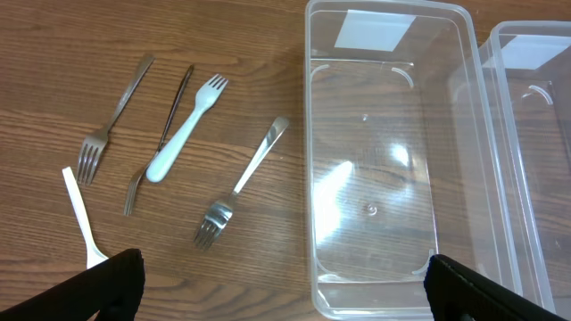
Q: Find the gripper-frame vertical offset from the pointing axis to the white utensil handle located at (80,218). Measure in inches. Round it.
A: down by 5 in
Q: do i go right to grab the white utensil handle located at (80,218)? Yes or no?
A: no
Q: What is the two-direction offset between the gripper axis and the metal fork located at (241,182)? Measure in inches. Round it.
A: left by 2 in / down by 4 in
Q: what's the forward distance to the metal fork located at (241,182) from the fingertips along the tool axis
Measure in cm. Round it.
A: 23 cm
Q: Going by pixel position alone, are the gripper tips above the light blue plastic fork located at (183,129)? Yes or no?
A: no
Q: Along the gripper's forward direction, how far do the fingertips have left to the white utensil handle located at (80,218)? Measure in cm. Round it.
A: 19 cm
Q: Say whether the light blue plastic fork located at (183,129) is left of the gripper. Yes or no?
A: yes
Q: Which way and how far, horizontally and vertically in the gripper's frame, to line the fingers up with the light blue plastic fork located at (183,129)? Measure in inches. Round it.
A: left by 5 in / down by 2 in
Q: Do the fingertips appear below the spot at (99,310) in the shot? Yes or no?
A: no
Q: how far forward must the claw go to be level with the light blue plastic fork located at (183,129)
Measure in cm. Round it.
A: 27 cm
